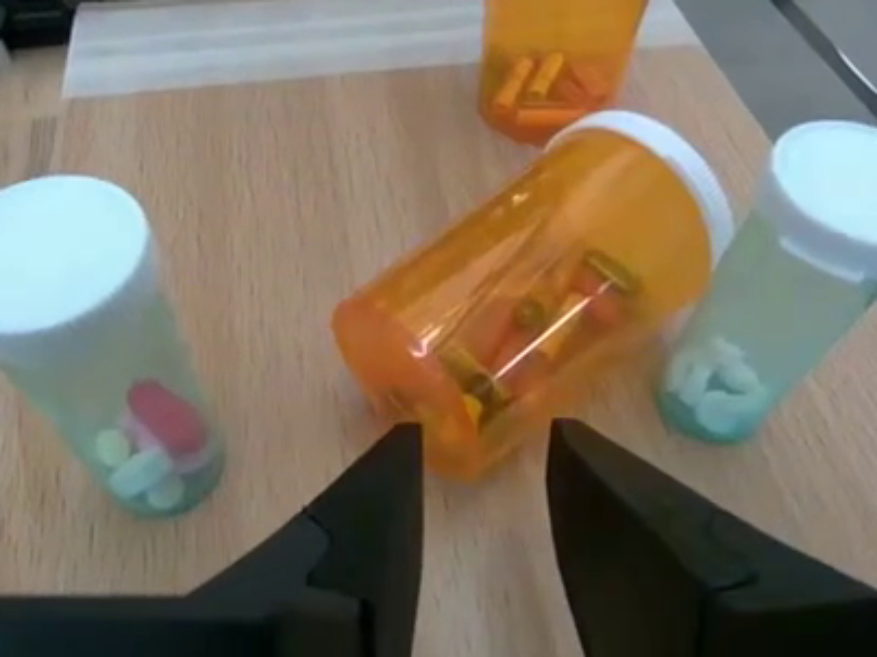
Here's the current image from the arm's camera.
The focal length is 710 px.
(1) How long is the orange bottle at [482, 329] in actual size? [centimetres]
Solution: roughly 7.6 centimetres
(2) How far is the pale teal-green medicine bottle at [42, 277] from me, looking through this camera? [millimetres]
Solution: roughly 83 millimetres
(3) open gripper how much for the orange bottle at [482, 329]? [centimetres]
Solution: roughly 3.8 centimetres
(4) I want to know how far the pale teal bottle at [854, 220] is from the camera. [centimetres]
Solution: roughly 9.3 centimetres
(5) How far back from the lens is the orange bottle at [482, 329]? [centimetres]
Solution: roughly 12.3 centimetres
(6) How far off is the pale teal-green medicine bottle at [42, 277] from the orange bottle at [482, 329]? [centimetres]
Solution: roughly 6.9 centimetres
